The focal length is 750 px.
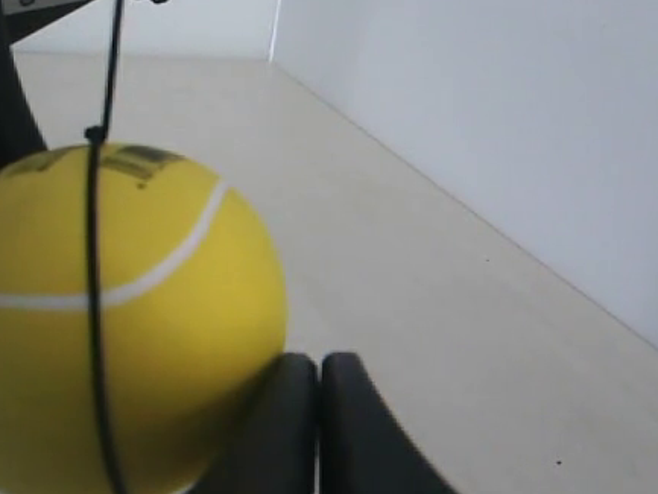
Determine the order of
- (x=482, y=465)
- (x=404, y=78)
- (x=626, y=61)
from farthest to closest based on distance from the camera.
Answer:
(x=404, y=78) > (x=626, y=61) > (x=482, y=465)

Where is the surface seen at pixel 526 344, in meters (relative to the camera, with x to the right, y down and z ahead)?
(0.118, 0.058, 0.454)

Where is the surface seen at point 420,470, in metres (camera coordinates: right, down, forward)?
(0.010, 0.024, 0.084)

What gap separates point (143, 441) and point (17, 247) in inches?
1.16

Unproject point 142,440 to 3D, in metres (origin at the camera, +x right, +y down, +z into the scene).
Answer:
(-0.024, 0.025, 0.098)

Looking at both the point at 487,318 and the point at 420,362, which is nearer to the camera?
the point at 420,362

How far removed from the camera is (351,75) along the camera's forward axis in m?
0.755

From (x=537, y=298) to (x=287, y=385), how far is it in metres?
0.430

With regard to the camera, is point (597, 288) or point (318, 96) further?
point (318, 96)

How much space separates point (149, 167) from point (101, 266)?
1.8 centimetres

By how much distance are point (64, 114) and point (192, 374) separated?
24.00 inches

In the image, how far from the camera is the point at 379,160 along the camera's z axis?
0.687m

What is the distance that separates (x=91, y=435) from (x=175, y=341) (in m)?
0.015

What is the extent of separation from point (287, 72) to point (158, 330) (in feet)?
2.671

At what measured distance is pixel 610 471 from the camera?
1.204ft

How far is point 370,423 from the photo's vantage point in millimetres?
94

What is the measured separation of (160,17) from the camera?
32.70 inches

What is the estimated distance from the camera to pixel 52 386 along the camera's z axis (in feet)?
0.309

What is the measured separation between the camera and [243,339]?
0.338 feet

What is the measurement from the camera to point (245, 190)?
0.578m

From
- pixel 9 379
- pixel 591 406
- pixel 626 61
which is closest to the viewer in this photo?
pixel 9 379

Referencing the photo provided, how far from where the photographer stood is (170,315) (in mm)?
96

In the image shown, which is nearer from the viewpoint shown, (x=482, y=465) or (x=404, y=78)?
(x=482, y=465)
